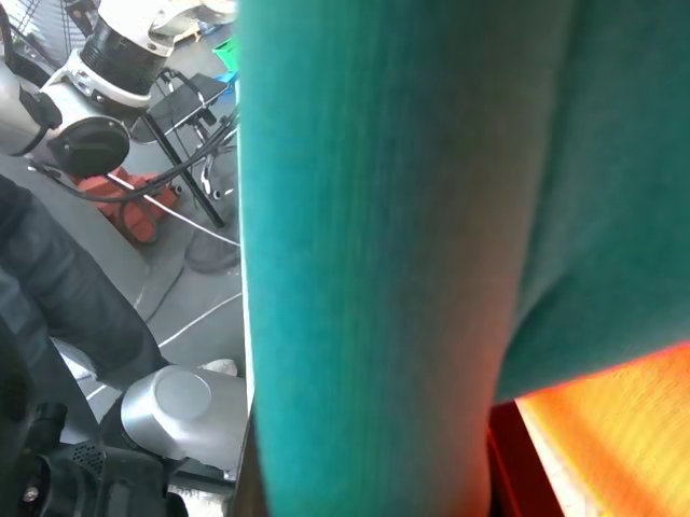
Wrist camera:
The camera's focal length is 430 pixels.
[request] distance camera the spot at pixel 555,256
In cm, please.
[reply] Roughly 6.2 centimeters.
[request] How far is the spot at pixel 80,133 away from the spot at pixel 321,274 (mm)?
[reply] About 362 millimeters apart.
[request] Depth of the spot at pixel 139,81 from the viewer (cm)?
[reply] Close to 34.1 centimeters.
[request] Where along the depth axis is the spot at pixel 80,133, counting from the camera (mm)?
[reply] Approximately 333 millimeters.
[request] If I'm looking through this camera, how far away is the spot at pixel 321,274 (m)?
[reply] Roughly 0.051 meters.
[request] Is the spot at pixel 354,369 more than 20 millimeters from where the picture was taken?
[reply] Yes
